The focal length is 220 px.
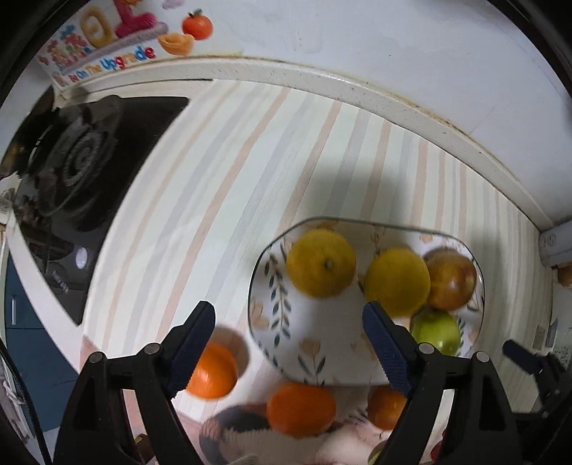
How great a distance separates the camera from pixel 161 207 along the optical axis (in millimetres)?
239

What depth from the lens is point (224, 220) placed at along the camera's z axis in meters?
0.235

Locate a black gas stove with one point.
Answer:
[93,154]

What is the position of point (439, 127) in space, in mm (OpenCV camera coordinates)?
(223, -170, 232)

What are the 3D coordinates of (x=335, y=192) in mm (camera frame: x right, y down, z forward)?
(55, -58, 243)

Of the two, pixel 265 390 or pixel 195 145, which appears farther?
pixel 195 145

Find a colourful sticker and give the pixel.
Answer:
[107, 39]

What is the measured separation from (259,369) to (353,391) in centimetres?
10.6

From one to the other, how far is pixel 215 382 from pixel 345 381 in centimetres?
11.9

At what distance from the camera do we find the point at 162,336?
205mm

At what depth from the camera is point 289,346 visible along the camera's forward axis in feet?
0.632

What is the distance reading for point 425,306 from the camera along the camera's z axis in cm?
19.0

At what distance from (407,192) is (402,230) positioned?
0.244 feet

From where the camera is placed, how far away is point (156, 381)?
52mm

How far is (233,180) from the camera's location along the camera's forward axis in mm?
246

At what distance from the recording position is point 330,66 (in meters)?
0.230

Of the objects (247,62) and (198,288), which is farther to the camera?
(247,62)

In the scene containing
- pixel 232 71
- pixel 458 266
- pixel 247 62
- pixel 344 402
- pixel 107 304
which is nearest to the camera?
pixel 458 266

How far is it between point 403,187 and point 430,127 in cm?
11.9
